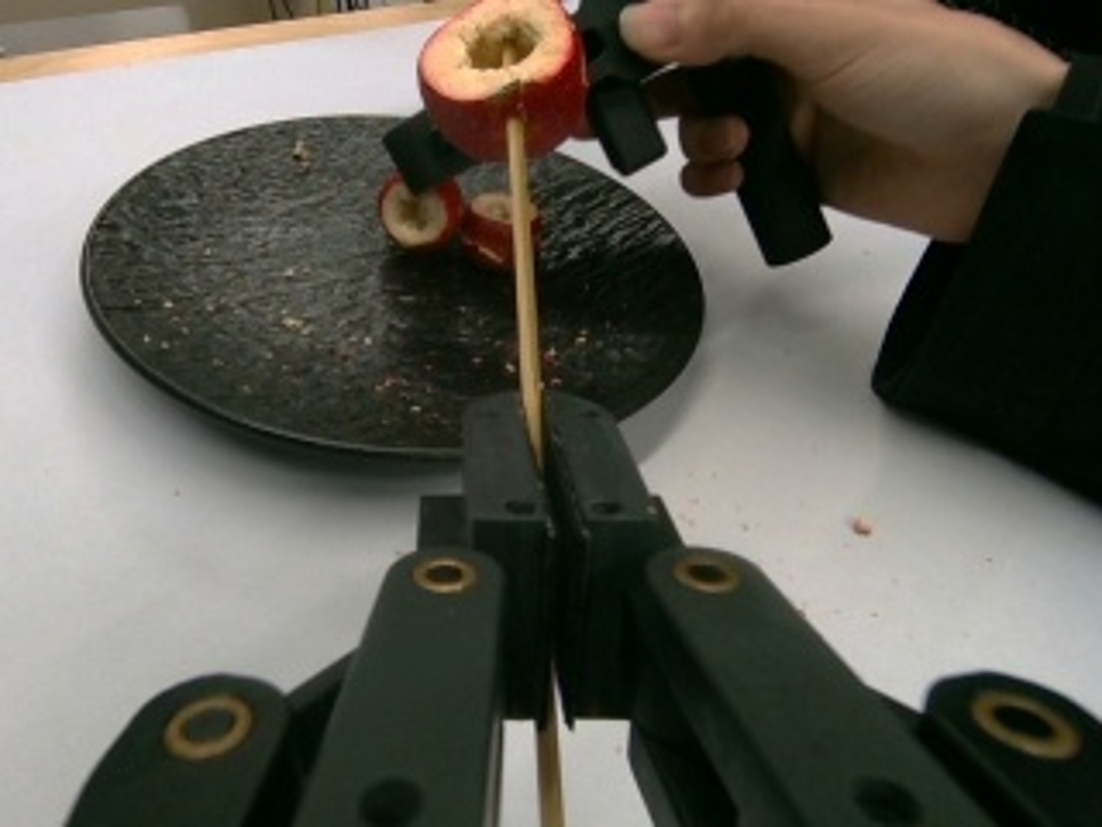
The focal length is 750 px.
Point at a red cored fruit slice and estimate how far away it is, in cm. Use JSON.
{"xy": [421, 215], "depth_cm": 26.7}
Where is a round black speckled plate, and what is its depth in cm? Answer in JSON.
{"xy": [328, 335], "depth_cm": 23.6}
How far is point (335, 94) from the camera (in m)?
0.41
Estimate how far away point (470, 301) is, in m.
0.26
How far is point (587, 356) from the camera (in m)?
0.23
